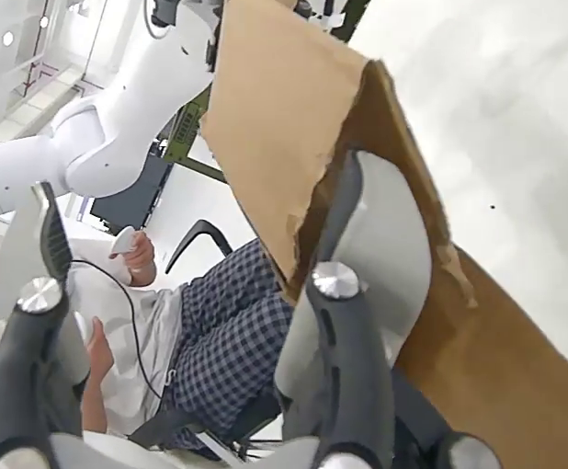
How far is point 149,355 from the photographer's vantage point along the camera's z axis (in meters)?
0.951

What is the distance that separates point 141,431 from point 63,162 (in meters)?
0.604

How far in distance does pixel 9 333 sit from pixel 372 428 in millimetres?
62

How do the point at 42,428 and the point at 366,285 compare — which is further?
the point at 366,285

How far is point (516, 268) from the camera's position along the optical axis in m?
0.291

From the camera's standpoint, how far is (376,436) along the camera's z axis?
0.231 ft

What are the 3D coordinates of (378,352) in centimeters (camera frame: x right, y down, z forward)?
(1.5, 2.0, 8.0)

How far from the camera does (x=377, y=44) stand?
0.540 m

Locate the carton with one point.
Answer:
(289, 101)

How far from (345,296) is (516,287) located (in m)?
0.239

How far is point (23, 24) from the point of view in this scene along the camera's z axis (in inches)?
207.57

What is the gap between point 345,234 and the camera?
0.312 ft

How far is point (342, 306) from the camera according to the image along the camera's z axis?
0.084m

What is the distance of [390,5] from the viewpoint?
537mm

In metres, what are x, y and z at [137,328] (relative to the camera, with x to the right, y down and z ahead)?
(-0.328, 0.210, 0.967)

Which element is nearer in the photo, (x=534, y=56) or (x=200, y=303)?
(x=534, y=56)

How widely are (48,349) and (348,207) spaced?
6.6 cm

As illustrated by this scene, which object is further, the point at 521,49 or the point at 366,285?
the point at 521,49
